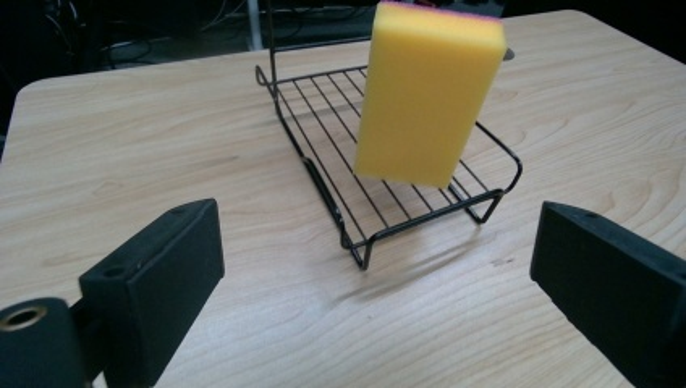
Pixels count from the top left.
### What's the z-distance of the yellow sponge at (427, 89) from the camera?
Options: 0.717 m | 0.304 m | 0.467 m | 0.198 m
0.198 m

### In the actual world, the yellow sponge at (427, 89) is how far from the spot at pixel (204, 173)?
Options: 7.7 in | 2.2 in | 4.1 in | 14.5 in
7.7 in

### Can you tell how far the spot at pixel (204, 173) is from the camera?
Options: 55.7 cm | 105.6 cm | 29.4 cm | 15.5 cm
29.4 cm

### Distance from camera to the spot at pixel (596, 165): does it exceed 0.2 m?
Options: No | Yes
Yes

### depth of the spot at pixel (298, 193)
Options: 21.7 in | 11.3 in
11.3 in

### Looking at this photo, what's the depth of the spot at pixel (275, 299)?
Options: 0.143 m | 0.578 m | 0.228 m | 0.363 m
0.228 m

